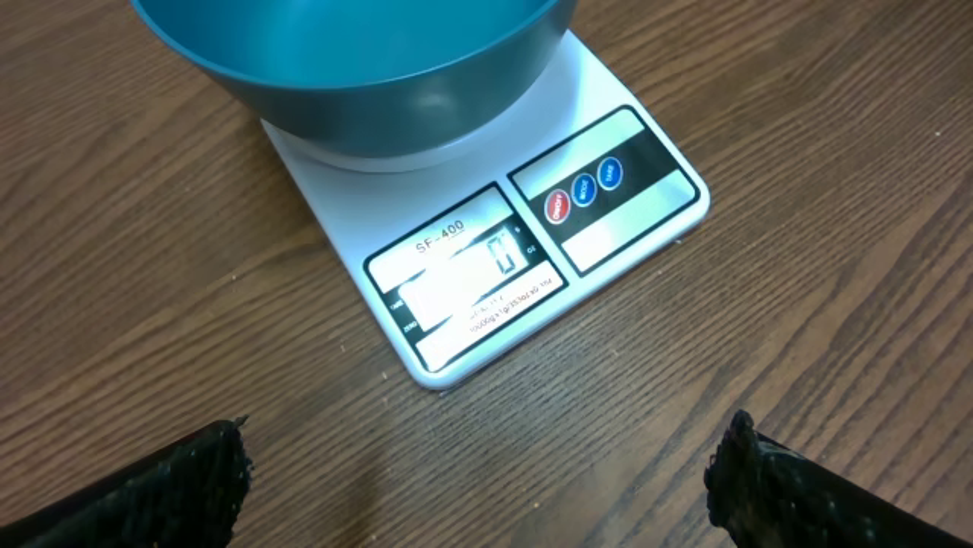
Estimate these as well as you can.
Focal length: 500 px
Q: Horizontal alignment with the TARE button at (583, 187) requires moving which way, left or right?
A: Right.
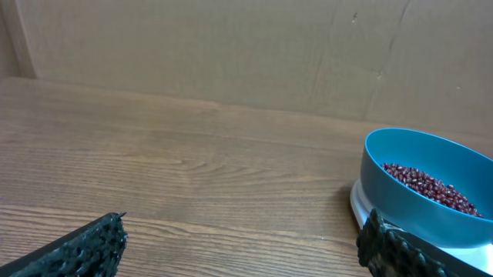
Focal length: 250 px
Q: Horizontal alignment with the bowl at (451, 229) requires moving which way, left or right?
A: Right.
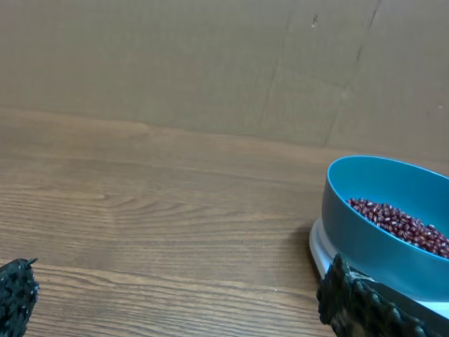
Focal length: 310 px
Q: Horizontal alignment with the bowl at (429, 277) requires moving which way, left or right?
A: Right.
